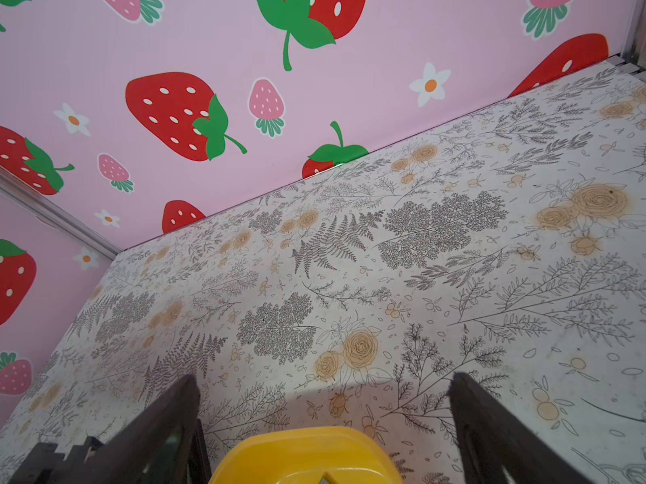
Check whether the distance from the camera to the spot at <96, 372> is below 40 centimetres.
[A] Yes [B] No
B
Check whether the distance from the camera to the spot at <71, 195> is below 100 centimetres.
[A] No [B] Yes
B
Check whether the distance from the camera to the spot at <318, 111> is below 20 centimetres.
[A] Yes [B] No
B
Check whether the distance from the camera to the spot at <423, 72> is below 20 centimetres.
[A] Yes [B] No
B
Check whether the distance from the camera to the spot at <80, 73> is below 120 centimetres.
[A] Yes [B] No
A
